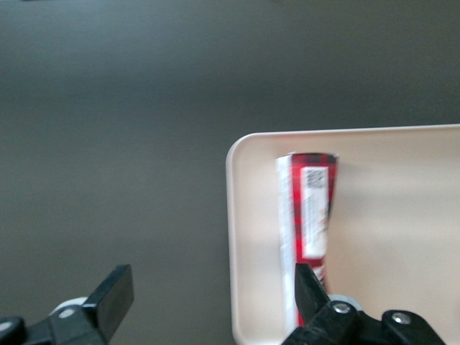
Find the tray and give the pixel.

column 402, row 215

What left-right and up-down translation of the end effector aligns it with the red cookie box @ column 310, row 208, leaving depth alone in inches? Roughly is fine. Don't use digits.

right by three inches / up by one inch

